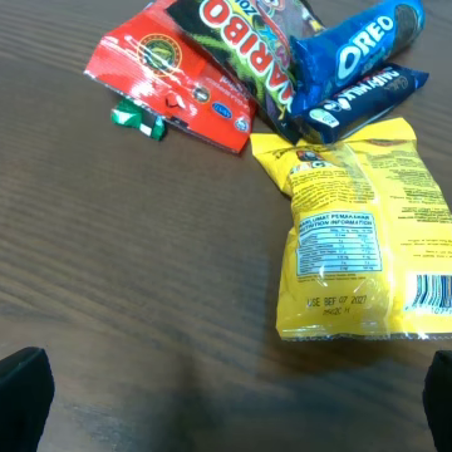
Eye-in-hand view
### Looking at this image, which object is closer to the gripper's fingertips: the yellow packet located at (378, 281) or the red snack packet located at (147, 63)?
yellow packet

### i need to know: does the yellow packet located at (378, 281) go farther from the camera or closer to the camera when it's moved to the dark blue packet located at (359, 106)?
farther

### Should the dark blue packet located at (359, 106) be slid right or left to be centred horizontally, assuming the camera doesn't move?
left

